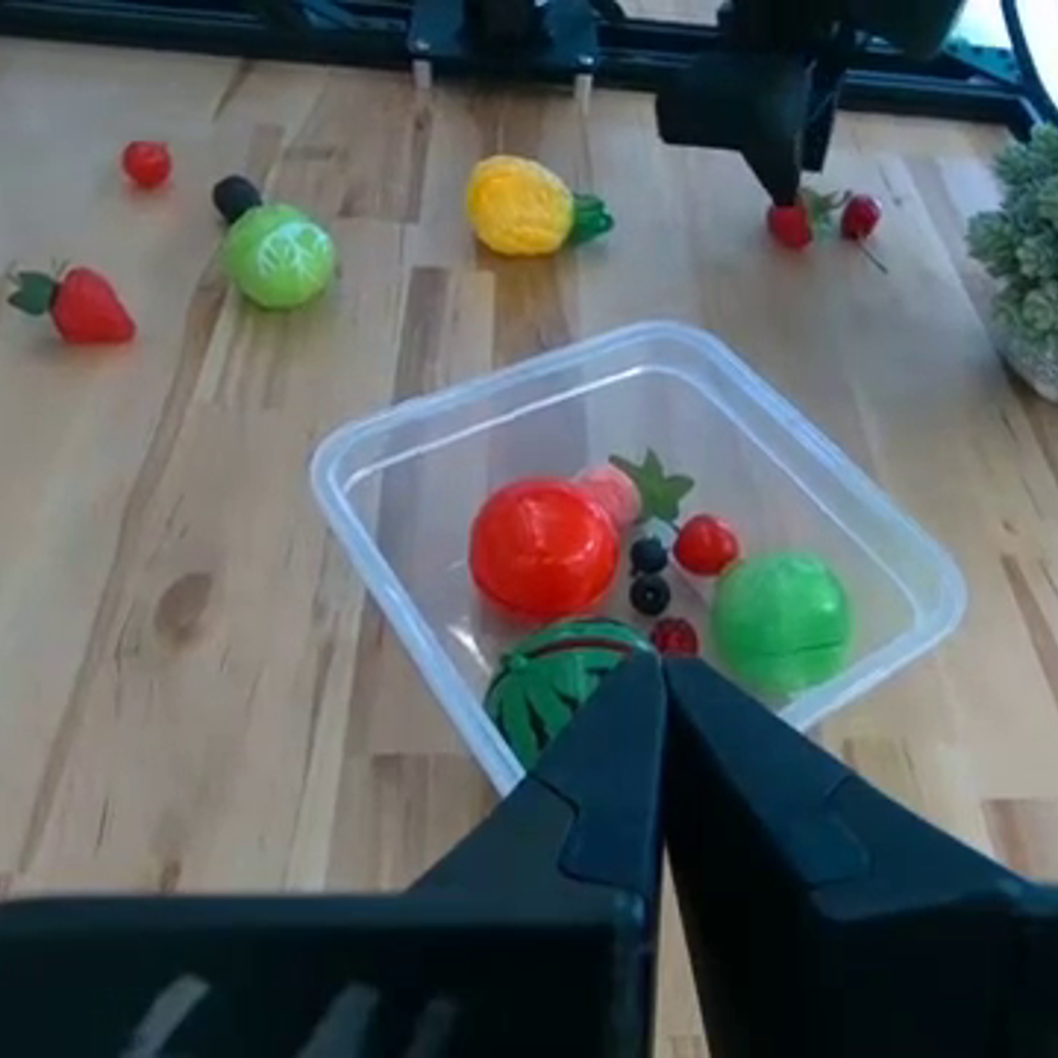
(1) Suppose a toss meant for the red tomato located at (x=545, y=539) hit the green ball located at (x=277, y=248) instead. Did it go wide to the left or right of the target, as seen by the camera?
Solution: left
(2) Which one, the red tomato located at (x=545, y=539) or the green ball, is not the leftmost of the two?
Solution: the red tomato
